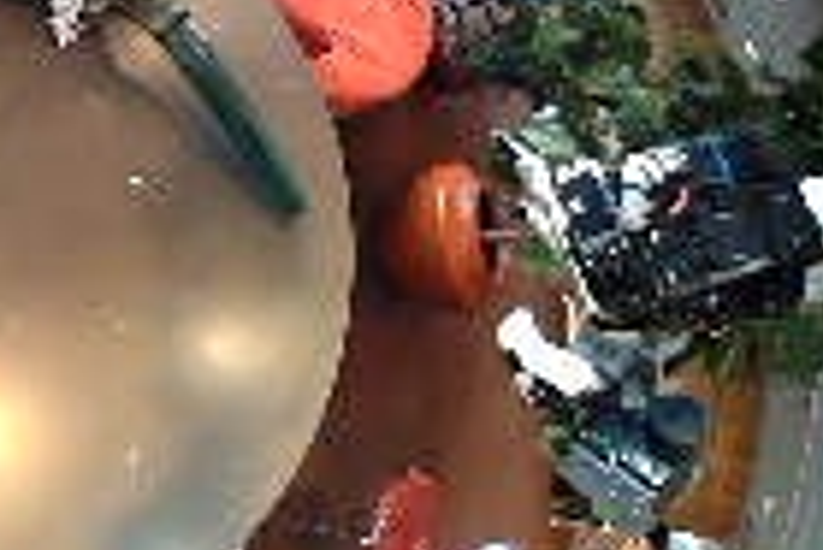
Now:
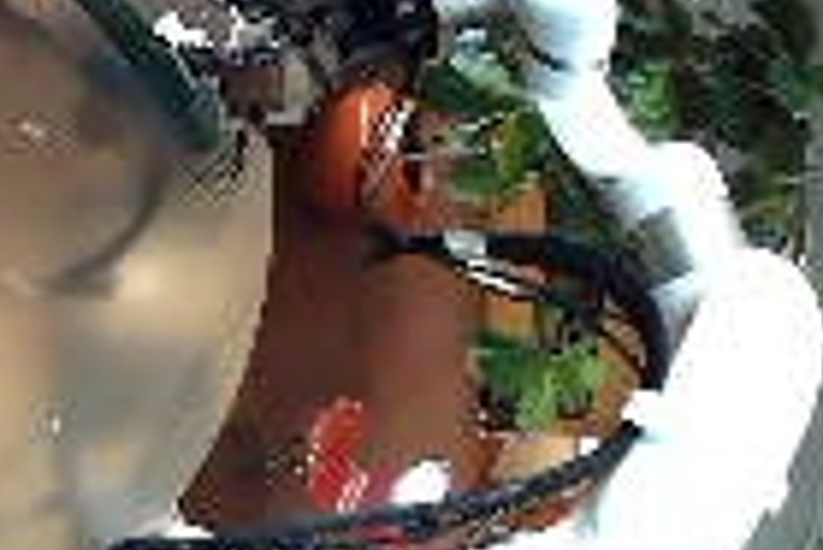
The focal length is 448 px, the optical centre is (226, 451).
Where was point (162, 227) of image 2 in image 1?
[247, 283]
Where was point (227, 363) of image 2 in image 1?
[298, 420]
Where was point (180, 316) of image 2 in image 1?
[255, 368]
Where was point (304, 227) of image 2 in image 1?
[383, 294]
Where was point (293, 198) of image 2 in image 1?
[373, 263]
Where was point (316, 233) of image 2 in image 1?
[394, 301]
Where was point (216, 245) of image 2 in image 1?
[295, 304]
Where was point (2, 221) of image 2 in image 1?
[97, 262]
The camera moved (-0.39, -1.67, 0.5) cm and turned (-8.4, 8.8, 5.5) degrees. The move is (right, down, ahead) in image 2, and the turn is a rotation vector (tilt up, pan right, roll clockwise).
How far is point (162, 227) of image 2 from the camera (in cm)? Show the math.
In image 1: (247, 283)
Lens distortion: too large to triangulate
Depth ≈ 42.3 cm
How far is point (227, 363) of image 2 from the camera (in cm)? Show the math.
In image 1: (298, 420)
Lens distortion: small
Corrected for the turn = (298, 420) rotated by (8.4, -8.8, -5.5) degrees = (223, 350)
Parallax in y = 350 - 363 = -13 px
Pixels from centre = 350 - 451 = -101 px
Depth = (focal length * move down - pixels from centre * move ahead) / parallax = (448 * (-1.67) - (-101) * 0.5) / (-13) = (-748.16 - (-50.5)) / (-13) = -697.66 / (-13) = 53.7 cm
